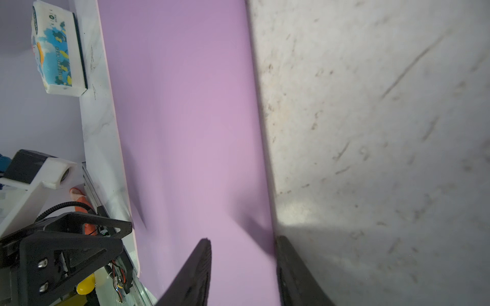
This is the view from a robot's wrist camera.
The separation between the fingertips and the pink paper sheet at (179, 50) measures 5.0 inches.
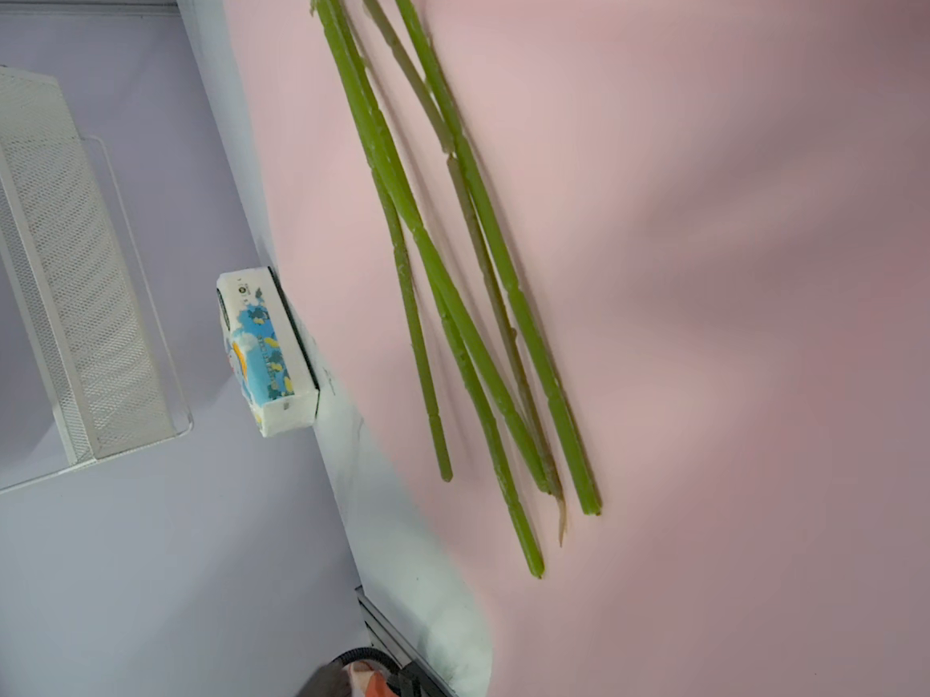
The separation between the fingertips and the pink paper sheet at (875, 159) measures 4.0 inches.
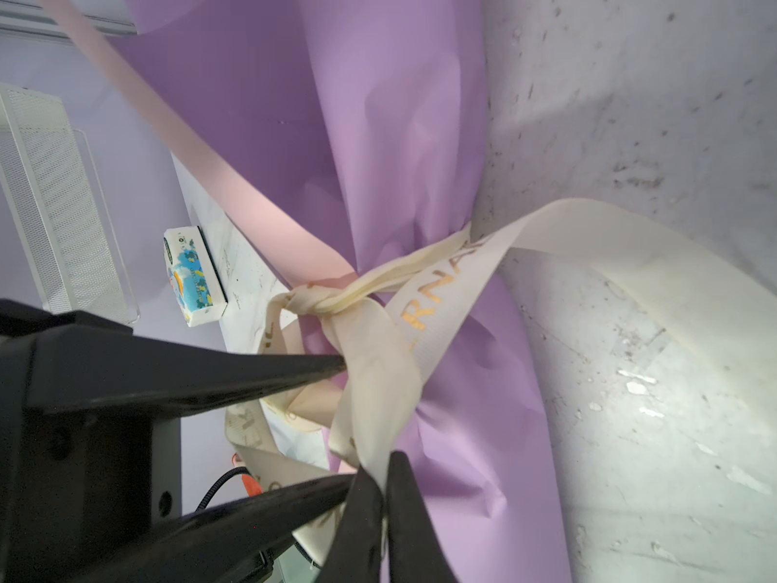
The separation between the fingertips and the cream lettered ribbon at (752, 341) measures 4.5 inches.
